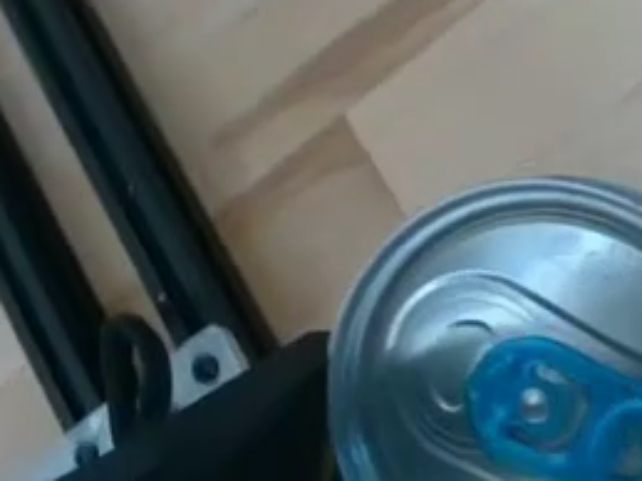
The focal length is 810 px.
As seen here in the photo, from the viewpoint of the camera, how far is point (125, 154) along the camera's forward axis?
0.891 feet

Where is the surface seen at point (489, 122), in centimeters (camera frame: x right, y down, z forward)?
(4.9, -3.4, 22.8)

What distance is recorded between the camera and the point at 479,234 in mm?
95

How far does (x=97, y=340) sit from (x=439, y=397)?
20.9cm

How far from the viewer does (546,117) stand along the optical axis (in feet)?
0.72

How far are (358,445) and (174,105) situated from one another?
20.3 cm

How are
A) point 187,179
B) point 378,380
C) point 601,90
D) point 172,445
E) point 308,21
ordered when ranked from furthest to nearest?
point 187,179 → point 308,21 → point 601,90 → point 378,380 → point 172,445

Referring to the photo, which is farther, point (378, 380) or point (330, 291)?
point (330, 291)

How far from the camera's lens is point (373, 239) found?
248 millimetres

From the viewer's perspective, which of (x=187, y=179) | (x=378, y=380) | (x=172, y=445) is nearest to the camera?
(x=172, y=445)

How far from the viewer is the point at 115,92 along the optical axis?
27.6 cm

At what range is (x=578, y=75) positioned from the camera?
0.703 ft

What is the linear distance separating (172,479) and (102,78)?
0.23 meters

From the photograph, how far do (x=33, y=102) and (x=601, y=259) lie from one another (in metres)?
0.26

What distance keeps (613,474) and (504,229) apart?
31mm

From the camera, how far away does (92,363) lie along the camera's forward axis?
0.28m

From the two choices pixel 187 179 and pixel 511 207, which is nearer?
pixel 511 207

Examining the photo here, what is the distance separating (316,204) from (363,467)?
0.537 feet

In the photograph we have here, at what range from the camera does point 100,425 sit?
26.6 cm

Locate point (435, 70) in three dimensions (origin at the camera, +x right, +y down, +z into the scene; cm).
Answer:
(3.4, -5.0, 23.5)

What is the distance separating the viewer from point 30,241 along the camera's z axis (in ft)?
0.96

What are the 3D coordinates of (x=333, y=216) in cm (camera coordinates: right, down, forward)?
(0.5, -0.7, 25.4)

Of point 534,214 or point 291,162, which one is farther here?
point 291,162
